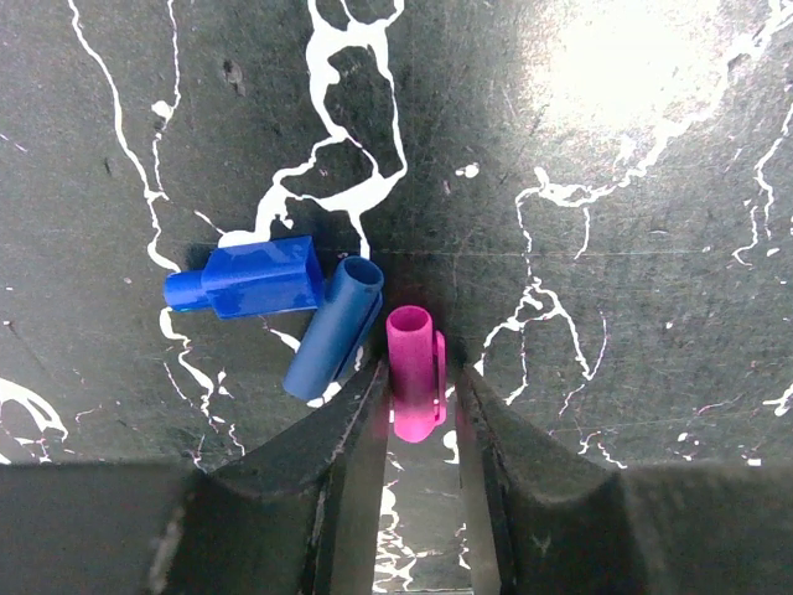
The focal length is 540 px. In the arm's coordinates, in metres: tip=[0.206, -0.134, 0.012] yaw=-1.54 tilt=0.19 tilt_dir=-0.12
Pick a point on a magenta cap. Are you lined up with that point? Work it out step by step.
Magenta cap: pixel (416, 341)
Going straight down, the gripper lands at: (420, 370)
Offset right in the image ~ 0.000 m
Offset up in the image ~ 0.020 m
Image right, in the arm's axes = (cos(yaw), sin(yaw)) = (cos(-1.54), sin(-1.54)) = (0.031, -1.000)
Image up, in the arm's axes = (-sin(yaw), cos(yaw)) = (1.000, 0.031)
Move = offset right * image right + offset up * image up = 0.000 * (0.031, -1.000) + 0.020 * (1.000, 0.031) = (0.020, 0.001) m
New position = tip + move = (0.206, -0.134) + (0.020, 0.001) = (0.226, -0.133) m
Length of the move = sqrt(0.020**2 + 0.001**2) = 0.02002 m
Lined up (within 0.02 m)? 0.02002 >= 0.02, so no
